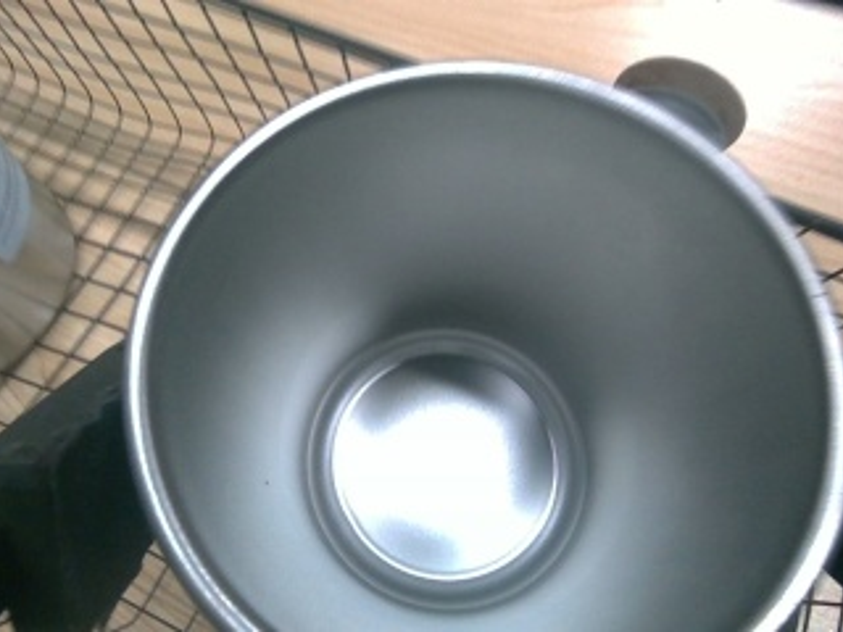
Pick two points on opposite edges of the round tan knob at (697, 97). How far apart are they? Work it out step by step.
Real span ≈ 4.7 cm
Endpoints: (638, 63), (745, 125)
Span in pixels = √((745 − 638)² + (125 − 63)²) = 124 px
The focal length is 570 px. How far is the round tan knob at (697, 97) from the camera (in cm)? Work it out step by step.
Depth = focal length × real span ÷ span in pixels = 570 × 4.7 ÷ 124 = 21.6 cm
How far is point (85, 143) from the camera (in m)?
0.214
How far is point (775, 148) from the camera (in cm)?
20.8
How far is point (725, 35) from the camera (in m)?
0.231
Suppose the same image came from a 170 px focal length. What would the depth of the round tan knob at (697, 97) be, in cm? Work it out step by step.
Depth = focal length × real span ÷ span in pixels = 170 × 4.7 ÷ 124 = 6.4 cm
